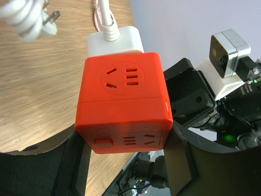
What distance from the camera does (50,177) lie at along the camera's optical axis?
64mm

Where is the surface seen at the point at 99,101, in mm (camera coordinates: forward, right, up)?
(96, -19, -2)

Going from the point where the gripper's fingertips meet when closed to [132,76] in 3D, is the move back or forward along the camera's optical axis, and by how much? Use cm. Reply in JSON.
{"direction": "back", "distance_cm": 4.1}

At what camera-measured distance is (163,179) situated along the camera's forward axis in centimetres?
45.2

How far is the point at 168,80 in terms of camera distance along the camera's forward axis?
224 millimetres

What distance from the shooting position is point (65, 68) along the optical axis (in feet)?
1.167

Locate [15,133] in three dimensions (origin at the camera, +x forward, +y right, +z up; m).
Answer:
(0.265, -0.195, -0.058)

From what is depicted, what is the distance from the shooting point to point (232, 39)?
169mm

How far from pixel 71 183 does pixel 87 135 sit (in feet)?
0.090

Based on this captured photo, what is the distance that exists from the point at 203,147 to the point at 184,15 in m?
0.618

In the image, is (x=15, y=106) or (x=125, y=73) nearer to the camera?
(x=125, y=73)

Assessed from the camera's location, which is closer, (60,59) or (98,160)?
(60,59)

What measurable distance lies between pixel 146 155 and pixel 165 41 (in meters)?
0.450

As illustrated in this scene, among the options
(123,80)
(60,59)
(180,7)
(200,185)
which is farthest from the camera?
(180,7)

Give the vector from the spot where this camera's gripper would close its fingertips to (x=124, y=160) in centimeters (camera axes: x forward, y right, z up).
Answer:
(36.4, -1.8, -18.0)

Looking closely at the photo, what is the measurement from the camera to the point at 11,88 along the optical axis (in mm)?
266

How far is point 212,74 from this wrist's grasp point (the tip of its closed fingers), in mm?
125

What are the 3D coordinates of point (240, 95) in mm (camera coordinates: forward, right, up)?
(222, 154, 4)

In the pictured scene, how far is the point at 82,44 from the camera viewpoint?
0.403 meters

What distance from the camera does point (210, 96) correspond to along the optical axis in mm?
185

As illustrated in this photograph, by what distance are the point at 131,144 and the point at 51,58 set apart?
0.296 meters

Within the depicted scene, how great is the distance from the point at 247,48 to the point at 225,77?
0.117 ft

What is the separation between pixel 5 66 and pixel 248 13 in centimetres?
65.0

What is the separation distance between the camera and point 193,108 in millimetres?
181

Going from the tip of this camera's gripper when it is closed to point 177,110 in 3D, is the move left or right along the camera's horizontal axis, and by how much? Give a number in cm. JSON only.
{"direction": "right", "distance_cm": 5.9}

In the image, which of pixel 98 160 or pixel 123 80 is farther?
pixel 98 160

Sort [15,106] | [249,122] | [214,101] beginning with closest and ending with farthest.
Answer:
[214,101] < [249,122] < [15,106]
